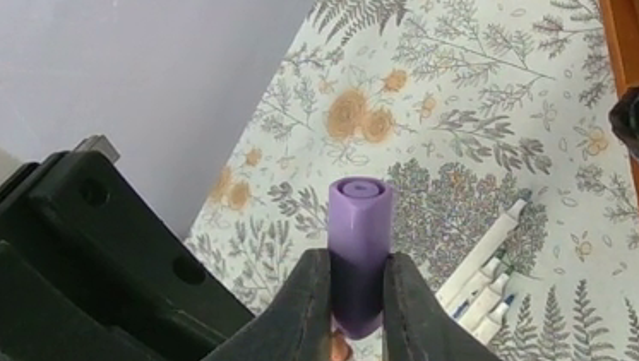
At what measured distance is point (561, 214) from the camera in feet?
1.49

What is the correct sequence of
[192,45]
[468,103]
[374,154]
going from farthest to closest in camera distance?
[192,45] > [374,154] > [468,103]

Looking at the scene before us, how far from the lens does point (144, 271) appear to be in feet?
0.65

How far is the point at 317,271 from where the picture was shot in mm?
128

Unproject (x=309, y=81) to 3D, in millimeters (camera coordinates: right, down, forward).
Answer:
(-8, -89, 671)

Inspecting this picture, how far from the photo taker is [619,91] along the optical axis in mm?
392

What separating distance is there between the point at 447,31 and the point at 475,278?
19.6 centimetres

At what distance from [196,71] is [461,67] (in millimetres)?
288

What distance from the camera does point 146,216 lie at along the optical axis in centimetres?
20.4

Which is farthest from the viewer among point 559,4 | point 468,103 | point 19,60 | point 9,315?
point 19,60

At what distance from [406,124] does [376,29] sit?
10.2cm

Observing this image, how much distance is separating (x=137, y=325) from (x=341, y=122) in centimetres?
43.9

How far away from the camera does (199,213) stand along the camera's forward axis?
2.420 ft

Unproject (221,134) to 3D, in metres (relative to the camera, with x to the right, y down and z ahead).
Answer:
(-0.099, -0.048, 0.772)

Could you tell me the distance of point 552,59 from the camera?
19.28 inches

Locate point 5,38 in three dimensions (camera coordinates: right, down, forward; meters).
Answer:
(-0.256, -0.117, 0.622)

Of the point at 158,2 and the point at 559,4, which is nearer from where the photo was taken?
the point at 559,4

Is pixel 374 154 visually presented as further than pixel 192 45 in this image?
No

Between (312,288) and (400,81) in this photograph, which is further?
(400,81)

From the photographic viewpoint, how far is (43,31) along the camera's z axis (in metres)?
0.64

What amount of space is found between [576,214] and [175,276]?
1.030ft

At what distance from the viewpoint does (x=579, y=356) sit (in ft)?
1.38

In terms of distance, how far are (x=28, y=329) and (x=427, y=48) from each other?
0.45 m
